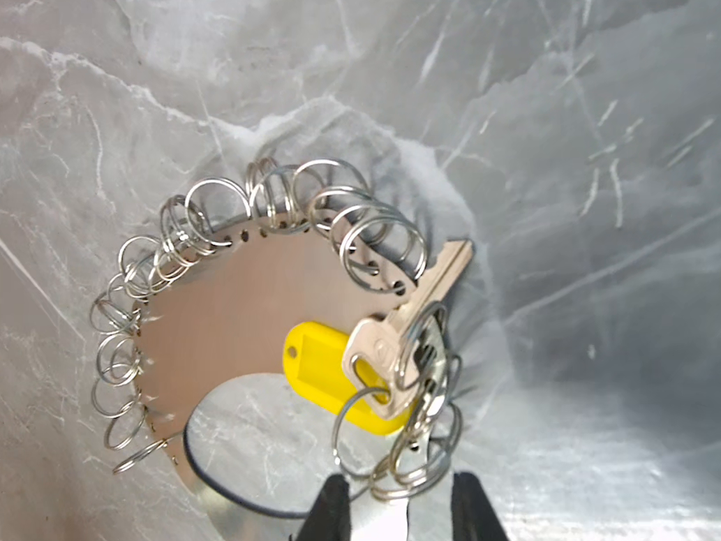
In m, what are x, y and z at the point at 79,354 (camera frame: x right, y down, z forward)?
(-0.154, 0.042, 0.281)

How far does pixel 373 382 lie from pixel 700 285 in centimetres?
8.4

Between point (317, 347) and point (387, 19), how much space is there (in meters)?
0.09

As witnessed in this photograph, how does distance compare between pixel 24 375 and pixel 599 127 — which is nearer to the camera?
pixel 599 127

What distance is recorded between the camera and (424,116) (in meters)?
0.12

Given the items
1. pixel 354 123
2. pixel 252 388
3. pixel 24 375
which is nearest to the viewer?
pixel 354 123

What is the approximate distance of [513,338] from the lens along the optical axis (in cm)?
11.6

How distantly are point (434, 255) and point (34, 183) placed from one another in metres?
0.26

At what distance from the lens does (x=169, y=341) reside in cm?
21.5

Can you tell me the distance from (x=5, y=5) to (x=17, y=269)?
0.481 ft

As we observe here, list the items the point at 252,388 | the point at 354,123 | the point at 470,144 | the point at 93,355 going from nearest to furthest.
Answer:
the point at 470,144 → the point at 354,123 → the point at 252,388 → the point at 93,355

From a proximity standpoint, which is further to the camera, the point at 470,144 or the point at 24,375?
the point at 24,375

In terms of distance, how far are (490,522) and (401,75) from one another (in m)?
0.10

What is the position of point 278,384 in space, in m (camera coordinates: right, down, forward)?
(-0.028, 0.038, 0.176)

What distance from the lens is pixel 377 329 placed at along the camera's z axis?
132 mm

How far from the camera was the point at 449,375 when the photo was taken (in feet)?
0.42

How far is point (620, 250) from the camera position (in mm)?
96

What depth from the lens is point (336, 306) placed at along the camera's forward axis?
14.9 centimetres

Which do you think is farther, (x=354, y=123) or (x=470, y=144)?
(x=354, y=123)

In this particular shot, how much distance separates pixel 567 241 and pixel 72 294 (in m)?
0.26

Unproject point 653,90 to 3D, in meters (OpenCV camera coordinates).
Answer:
(0.059, -0.034, 0.086)

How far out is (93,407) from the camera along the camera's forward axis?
28.1 centimetres

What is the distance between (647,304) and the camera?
0.312ft
